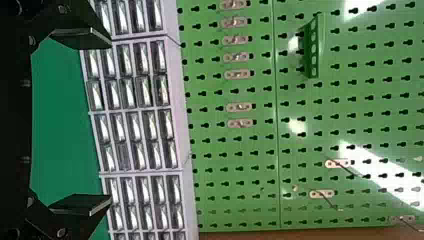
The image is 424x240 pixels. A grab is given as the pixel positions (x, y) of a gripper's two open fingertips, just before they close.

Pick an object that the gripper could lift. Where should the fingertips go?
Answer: [[304, 51], [327, 44]]

